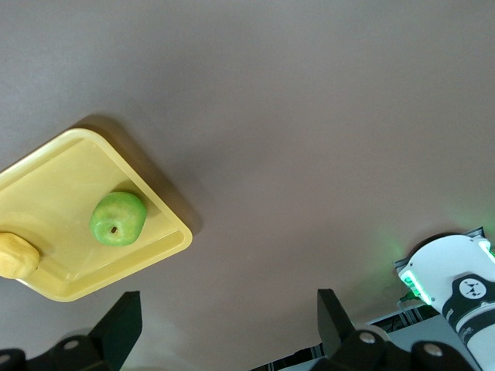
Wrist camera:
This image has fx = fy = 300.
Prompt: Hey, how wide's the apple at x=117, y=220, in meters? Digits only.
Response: 0.07

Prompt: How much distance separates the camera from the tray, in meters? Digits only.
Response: 0.47

